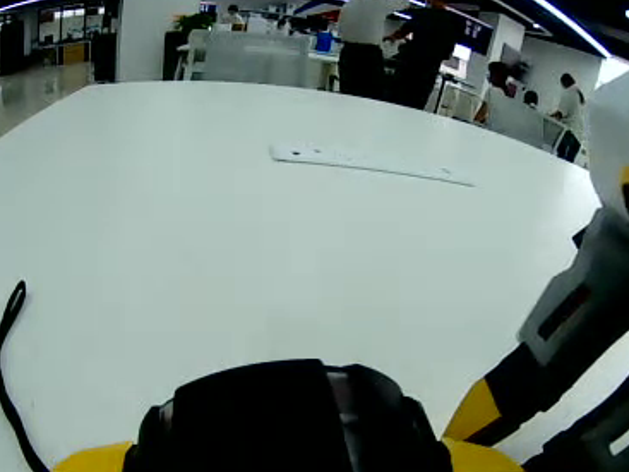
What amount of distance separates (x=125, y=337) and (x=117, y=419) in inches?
1.97

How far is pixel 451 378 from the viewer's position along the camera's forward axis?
0.606 ft

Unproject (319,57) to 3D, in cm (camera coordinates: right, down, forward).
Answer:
(5.3, -152.7, 282.7)

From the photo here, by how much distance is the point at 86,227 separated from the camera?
0.24 metres

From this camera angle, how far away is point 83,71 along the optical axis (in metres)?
4.35

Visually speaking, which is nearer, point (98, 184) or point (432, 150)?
point (98, 184)

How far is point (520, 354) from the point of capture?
0.12m

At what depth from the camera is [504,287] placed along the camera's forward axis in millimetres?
280

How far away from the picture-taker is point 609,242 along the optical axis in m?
0.10

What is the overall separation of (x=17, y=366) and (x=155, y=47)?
5577 millimetres

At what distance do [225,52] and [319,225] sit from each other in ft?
4.69

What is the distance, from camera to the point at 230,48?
1.42m

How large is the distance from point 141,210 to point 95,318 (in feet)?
0.41

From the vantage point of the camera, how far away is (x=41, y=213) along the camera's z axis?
0.25m

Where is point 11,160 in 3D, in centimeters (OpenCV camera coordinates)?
(-38.7, -11.5, 34.0)

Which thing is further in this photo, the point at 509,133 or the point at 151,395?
the point at 509,133

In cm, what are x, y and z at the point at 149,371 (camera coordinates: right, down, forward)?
(-8.0, 6.4, 15.4)

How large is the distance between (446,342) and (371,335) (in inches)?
2.02

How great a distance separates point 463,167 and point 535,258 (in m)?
0.27

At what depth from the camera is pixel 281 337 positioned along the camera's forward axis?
190 mm

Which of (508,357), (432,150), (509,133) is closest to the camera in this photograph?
(508,357)

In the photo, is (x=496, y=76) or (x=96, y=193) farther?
(x=496, y=76)

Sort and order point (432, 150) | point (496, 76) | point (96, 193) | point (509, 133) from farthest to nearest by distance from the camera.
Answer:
point (496, 76), point (509, 133), point (432, 150), point (96, 193)
